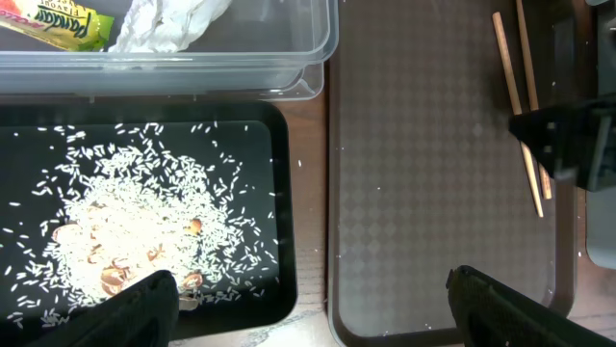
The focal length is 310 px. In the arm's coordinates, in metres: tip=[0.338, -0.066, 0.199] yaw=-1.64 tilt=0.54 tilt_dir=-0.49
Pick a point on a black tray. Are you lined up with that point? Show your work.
Black tray: at (257, 145)
Where the gripper would land: (257, 217)
Gap right in the image: about -0.001 m
Gap up in the image: about 0.068 m
Image right, in the arm's axes = (cos(yaw), sin(yaw)) = (cos(-1.64), sin(-1.64)) = (-0.069, -0.998)
Image up, in the arm's axes = (-sin(yaw), cos(yaw)) = (0.998, -0.069)
Move = gap right * image right + gap up * image up = -0.001 * (-0.069, -0.998) + 0.068 * (0.998, -0.069) = (0.068, -0.004) m
New position = tip + move = (0.338, -0.066) + (0.068, -0.004) = (0.406, -0.070) m
Length of the move = sqrt(0.068^2 + (-0.004)^2) = 0.068 m
Lined up (within 0.02 m)? 0.068 >= 0.02, so no
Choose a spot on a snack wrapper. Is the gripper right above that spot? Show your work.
Snack wrapper: at (59, 22)
Where the gripper would land: (257, 217)
Gap right in the image: about -0.158 m
Gap up in the image: about 0.157 m
Image right, in the arm's axes = (cos(yaw), sin(yaw)) = (cos(-1.64), sin(-1.64)) = (-0.069, -0.998)
Image up, in the arm's axes = (-sin(yaw), cos(yaw)) = (0.998, -0.069)
Move = gap right * image right + gap up * image up = -0.158 * (-0.069, -0.998) + 0.157 * (0.998, -0.069) = (0.168, 0.147) m
New position = tip + move = (0.338, -0.066) + (0.168, 0.147) = (0.506, 0.081) m
Length of the move = sqrt(0.168^2 + 0.147^2) = 0.223 m
Lined up (within 0.02 m)? 0.223 >= 0.02, so no
